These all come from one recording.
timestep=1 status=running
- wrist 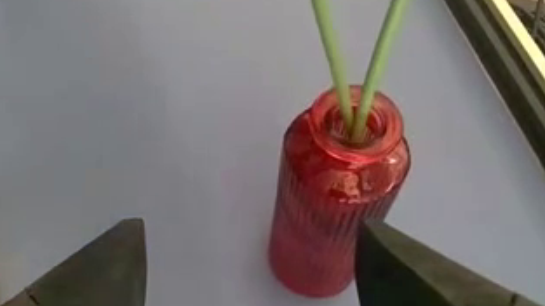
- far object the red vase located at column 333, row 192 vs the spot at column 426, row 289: The red vase located at column 333, row 192
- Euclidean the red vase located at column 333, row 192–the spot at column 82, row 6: 307 mm
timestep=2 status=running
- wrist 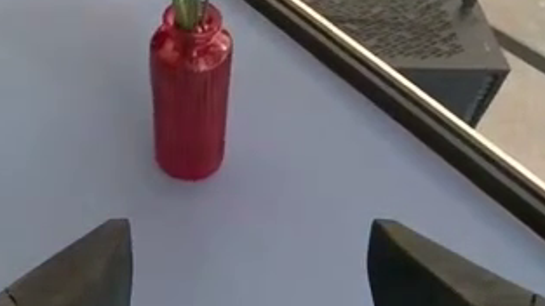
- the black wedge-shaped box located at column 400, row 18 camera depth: 1027 mm
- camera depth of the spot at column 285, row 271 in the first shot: 312 mm
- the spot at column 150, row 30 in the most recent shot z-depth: 521 mm
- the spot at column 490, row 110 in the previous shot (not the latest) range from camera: 406 mm
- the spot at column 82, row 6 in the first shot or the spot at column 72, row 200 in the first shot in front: The spot at column 72, row 200 in the first shot
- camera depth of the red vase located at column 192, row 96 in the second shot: 351 mm
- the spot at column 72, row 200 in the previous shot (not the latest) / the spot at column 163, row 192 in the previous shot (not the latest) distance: 57 mm
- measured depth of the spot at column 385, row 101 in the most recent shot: 488 mm
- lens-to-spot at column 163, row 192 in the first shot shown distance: 352 mm
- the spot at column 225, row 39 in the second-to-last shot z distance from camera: 428 mm
